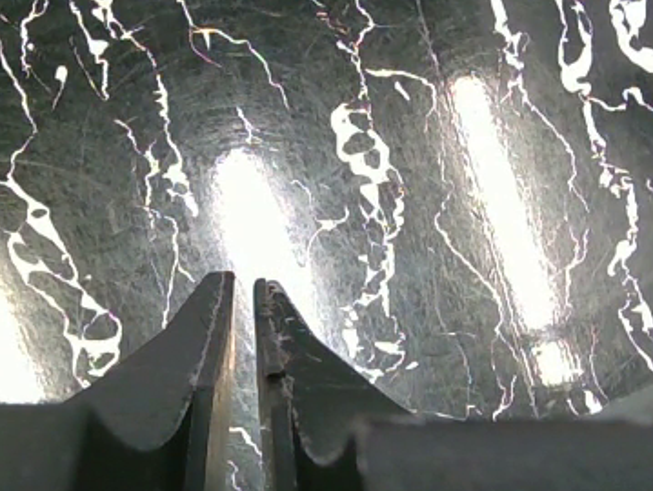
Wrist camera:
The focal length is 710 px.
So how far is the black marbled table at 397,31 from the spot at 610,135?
5.2 inches.
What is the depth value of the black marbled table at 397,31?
14.1 inches.
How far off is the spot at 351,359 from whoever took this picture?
3.8 inches.
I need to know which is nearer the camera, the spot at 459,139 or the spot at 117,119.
The spot at 117,119.
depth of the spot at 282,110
13.6 inches.
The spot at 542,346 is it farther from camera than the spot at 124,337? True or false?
True.
